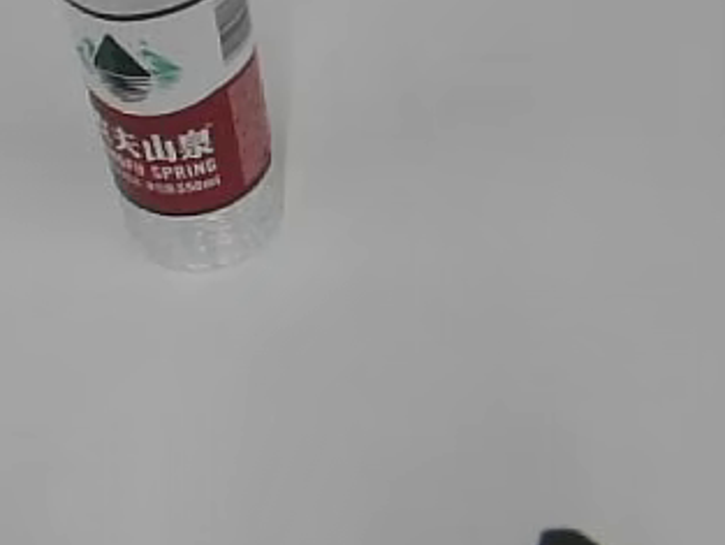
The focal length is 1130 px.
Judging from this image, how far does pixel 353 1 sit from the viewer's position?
51.8 centimetres

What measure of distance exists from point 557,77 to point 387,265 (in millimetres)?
120

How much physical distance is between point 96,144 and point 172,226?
9.1cm

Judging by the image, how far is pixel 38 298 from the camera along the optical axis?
1.358 feet

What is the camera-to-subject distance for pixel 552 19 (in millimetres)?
503

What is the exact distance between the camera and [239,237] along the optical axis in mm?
410

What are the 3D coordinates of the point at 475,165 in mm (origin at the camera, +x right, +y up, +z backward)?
(43, 41, -449)

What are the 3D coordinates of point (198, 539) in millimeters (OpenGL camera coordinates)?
(-51, -83, -346)

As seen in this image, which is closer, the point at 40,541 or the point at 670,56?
the point at 40,541

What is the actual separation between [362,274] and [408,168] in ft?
0.19

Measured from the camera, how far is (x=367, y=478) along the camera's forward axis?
0.36 meters

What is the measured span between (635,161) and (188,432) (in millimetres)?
199

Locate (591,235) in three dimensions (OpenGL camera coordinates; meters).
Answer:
(0.082, 0.013, -0.423)

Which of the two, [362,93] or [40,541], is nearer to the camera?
[40,541]

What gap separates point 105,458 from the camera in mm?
367

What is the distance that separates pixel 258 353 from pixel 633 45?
0.696 ft

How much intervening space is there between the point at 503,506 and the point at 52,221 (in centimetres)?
20.8

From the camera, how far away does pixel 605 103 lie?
0.47m

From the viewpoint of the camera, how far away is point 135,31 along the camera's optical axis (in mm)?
331

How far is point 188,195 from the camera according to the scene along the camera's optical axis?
38.2cm

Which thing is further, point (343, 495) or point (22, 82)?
point (22, 82)
